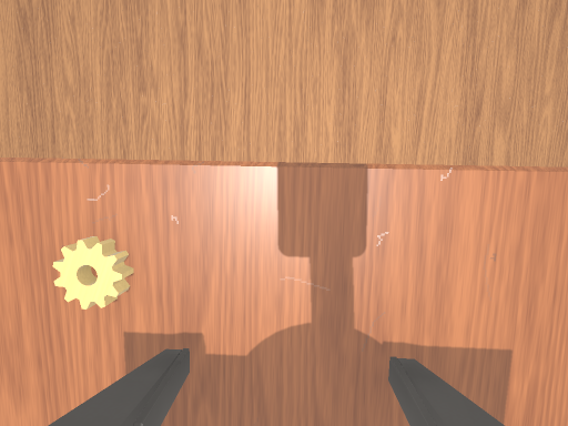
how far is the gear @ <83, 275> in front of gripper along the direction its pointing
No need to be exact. 1 cm
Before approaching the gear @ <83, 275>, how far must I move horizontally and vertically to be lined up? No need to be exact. Left 8 cm; up 3 cm
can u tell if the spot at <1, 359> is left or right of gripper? Left
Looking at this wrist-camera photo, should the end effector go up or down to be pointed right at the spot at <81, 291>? Up
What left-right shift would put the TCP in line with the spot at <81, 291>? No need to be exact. Left 8 cm
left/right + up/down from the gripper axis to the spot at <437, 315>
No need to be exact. Right 6 cm; up 1 cm
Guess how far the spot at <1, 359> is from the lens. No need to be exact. 13 cm
